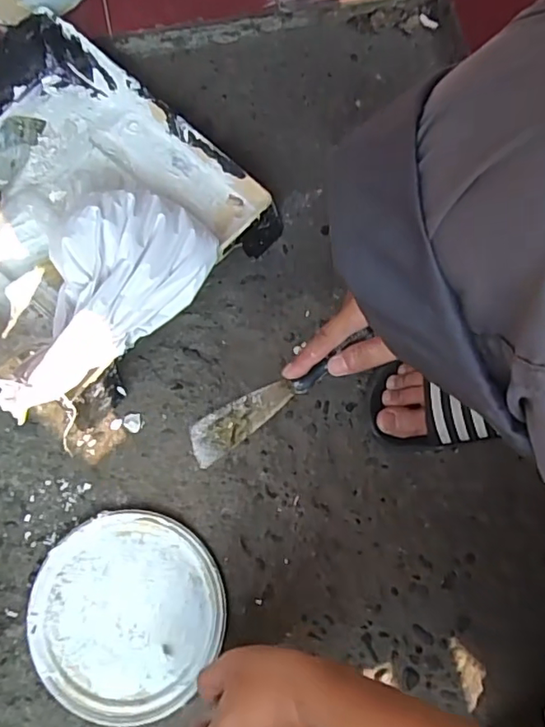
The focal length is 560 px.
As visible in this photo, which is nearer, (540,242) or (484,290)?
(540,242)

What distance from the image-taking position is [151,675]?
53.2 centimetres

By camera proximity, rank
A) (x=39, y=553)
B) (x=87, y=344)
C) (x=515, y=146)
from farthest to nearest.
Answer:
(x=39, y=553) > (x=87, y=344) > (x=515, y=146)

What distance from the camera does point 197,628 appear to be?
54.2 cm

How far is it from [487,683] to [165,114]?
0.64 m

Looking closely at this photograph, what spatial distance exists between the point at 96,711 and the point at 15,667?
87mm

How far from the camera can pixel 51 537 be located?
54.6 cm

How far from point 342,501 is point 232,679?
19.9 centimetres

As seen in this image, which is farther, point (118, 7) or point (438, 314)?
point (118, 7)

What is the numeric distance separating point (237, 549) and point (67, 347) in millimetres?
258

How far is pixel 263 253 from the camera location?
24.22 inches

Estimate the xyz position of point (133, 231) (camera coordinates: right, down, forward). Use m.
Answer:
(-0.127, -0.121, 0.494)

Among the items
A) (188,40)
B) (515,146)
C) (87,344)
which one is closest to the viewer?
(515,146)

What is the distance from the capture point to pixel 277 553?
0.56 meters

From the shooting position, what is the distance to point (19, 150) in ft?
1.99

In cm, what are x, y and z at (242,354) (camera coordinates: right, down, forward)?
(-3.4, -1.2, 60.5)

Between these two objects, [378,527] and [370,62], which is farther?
[370,62]

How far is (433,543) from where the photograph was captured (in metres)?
0.58

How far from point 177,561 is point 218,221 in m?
0.34

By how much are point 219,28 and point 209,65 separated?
0.04m

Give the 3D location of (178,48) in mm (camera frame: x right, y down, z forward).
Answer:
(-118, -393, 663)

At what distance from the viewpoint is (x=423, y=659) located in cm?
56.2

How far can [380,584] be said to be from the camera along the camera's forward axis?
0.57 metres
